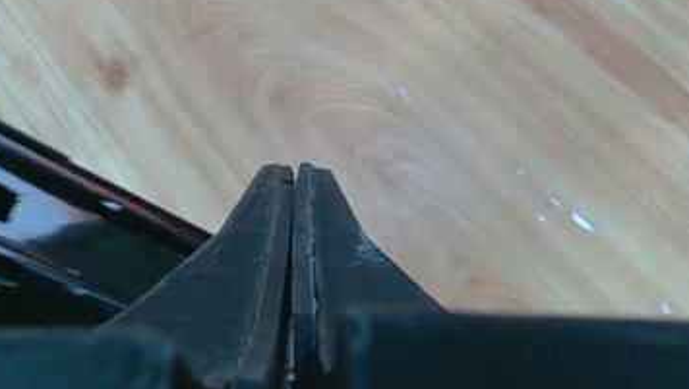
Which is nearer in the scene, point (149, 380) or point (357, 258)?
point (149, 380)

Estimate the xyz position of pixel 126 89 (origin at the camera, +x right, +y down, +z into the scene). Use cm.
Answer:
(-9.3, -4.5, 34.8)

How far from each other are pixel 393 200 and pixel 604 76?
90 mm

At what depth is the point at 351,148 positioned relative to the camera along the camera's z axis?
0.322m

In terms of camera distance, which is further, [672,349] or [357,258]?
[357,258]

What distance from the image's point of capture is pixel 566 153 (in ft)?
1.002

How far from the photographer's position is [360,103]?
1.066ft

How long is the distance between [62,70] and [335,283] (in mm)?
298

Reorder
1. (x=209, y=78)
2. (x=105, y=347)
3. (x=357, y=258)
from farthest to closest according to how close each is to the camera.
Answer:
(x=209, y=78)
(x=357, y=258)
(x=105, y=347)

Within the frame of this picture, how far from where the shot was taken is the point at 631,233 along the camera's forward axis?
11.62 inches

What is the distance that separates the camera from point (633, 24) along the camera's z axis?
30.9 cm

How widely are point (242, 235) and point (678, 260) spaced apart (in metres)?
0.221

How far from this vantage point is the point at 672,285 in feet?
0.950

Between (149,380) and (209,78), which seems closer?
(149,380)

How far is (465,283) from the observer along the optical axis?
303 millimetres

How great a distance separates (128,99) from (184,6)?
0.047 metres

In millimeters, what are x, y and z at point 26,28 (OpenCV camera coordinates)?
(-146, -76, 365)

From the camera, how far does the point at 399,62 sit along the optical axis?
32.5 cm

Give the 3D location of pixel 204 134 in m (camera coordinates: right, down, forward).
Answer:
(-0.057, -0.025, 0.336)

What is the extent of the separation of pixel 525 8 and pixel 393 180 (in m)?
0.084

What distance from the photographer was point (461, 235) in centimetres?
30.7

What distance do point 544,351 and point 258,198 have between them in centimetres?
9.3

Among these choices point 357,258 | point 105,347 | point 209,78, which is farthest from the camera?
point 209,78
